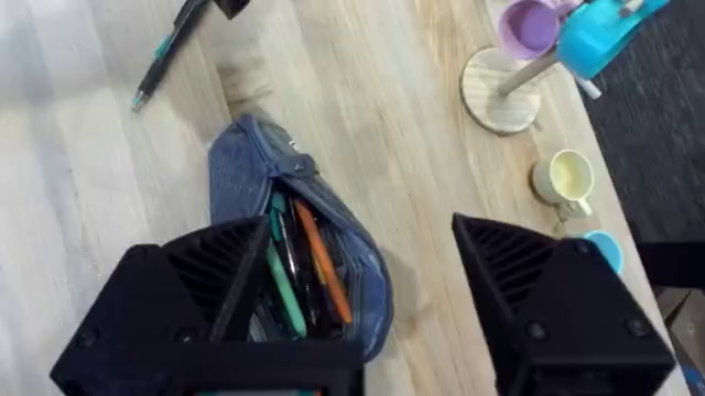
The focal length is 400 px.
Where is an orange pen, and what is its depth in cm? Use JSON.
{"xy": [322, 256], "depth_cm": 33.9}
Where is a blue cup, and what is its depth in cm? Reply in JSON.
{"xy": [596, 34], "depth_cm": 28.6}
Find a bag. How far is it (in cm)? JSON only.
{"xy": [256, 158], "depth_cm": 30.8}
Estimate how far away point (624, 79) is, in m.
1.643
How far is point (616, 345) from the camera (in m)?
0.105
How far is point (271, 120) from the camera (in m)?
0.390
